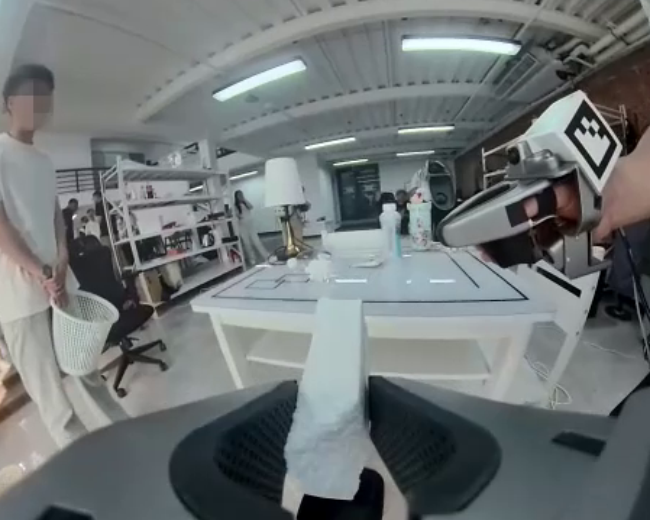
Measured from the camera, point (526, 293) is 0.33m away.
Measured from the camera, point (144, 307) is 1.40m away.
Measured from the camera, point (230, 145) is 4.52m away.
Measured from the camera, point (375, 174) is 5.37m away.
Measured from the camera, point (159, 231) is 2.55m away.
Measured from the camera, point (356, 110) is 3.90m away.
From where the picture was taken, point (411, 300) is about 0.39m away.
